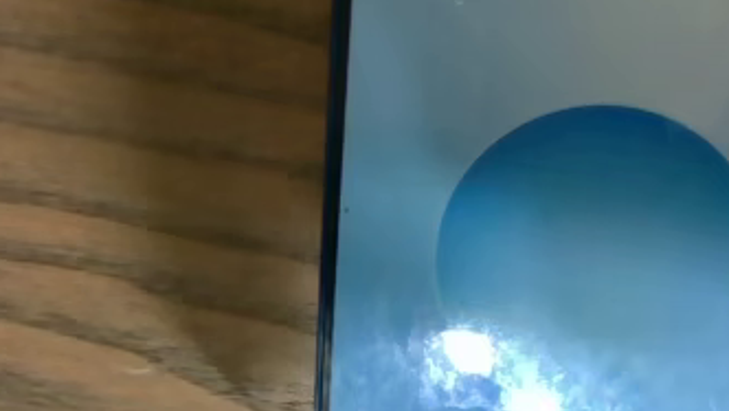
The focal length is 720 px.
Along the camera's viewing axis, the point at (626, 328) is 9.4 cm out.
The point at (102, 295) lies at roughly 12.1 cm from the camera.
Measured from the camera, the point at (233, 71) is 10.5 cm away.
